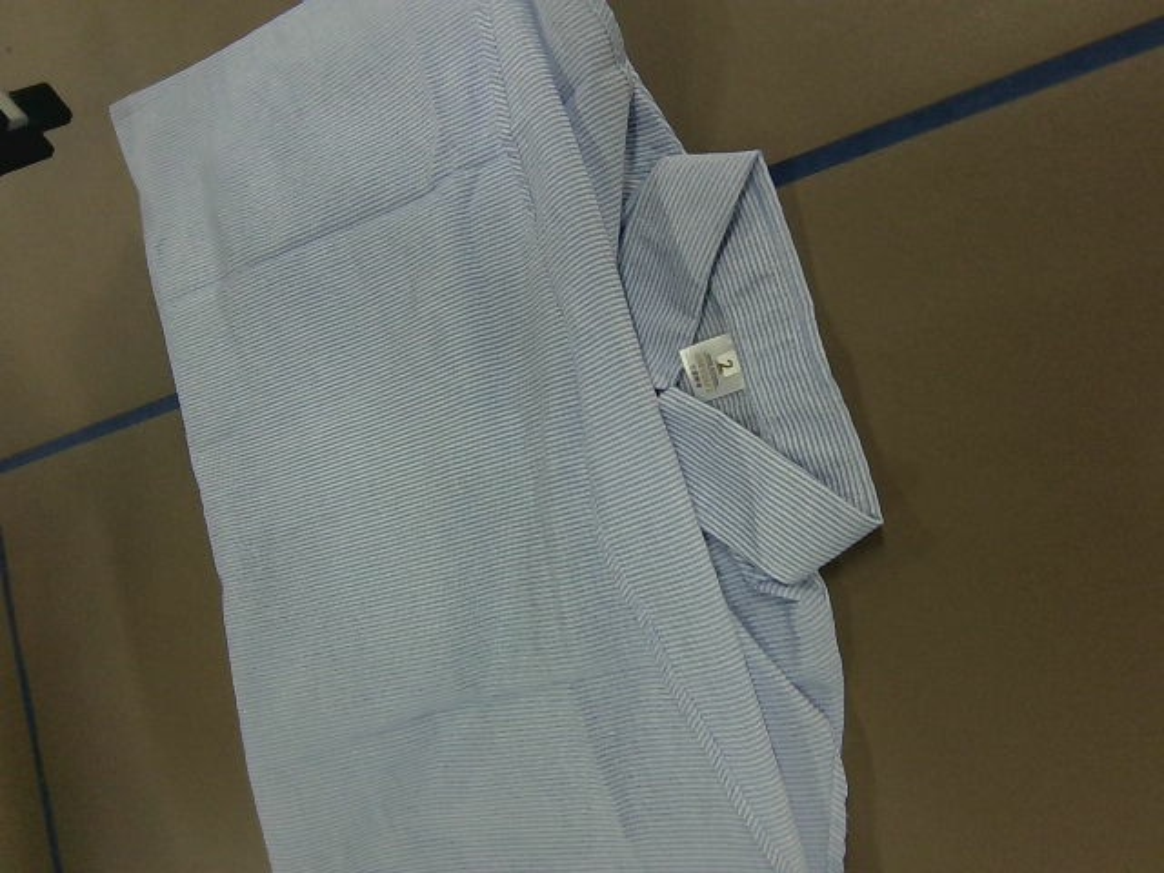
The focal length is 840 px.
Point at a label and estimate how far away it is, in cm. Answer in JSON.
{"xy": [713, 371], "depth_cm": 37.1}
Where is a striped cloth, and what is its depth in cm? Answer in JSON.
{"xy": [528, 601], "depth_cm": 40.9}
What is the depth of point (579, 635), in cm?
39.6
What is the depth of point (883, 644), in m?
0.35
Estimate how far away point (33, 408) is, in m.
0.60
